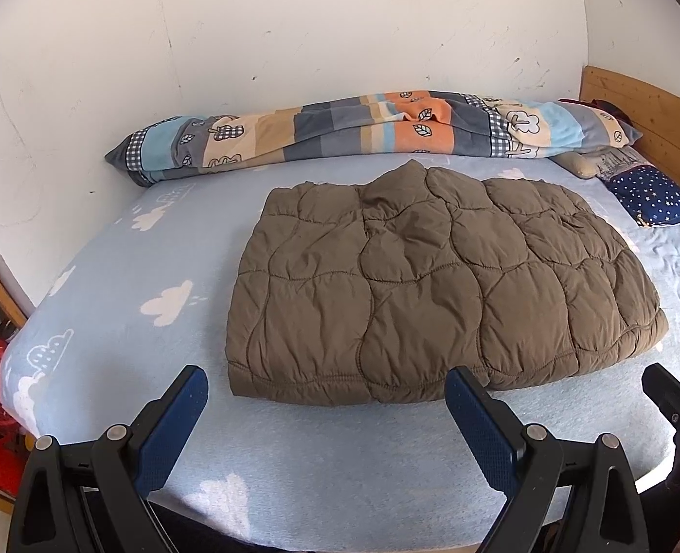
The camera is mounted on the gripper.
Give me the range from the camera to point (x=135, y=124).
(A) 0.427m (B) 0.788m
B
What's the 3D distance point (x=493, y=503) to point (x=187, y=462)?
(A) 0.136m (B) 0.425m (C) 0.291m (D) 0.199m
C
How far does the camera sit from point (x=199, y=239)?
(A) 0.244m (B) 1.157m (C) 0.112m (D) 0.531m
D
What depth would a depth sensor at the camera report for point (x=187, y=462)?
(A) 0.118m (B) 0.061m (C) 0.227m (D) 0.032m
C
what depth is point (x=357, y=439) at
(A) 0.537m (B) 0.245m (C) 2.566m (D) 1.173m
B
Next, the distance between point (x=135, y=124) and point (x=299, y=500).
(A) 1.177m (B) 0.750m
A
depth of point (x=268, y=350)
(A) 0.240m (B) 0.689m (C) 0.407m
A
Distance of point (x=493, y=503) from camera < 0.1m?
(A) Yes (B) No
B
